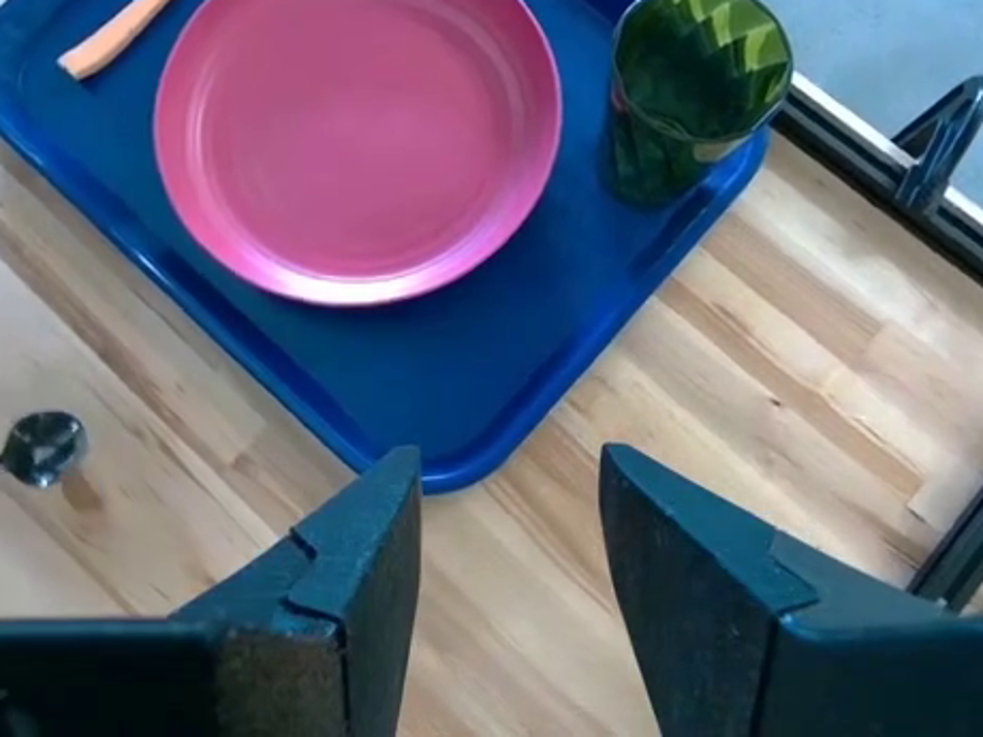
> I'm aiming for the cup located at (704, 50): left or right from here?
That's right.
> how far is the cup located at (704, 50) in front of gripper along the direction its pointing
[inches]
12.3 in along the approach axis.
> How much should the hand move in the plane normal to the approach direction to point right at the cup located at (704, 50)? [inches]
The gripper should go 4.9 in to the right and 3.1 in up.
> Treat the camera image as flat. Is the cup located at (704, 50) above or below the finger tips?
The cup located at (704, 50) appears above the finger tips in the camera image.
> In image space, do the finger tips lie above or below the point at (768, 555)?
In the photo, the finger tips are above the point at (768, 555).
